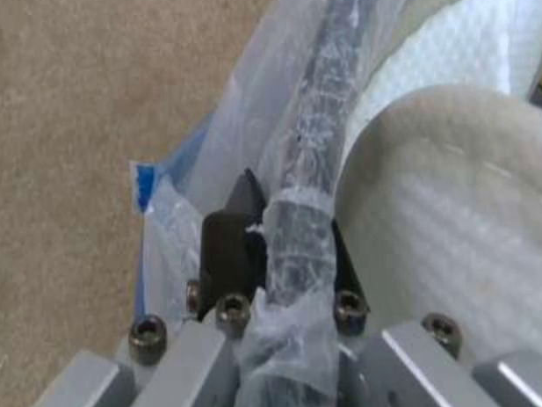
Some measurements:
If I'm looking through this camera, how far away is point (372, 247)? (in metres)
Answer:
Roughly 0.167 metres.
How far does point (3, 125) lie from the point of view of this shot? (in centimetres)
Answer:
Roughly 34.0 centimetres.
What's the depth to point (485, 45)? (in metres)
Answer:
0.161 metres from the camera.
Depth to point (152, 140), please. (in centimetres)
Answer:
The depth is 37.5 centimetres.
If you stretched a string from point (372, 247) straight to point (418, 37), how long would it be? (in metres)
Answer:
Around 0.058 metres.
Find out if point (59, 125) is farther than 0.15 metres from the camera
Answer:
yes
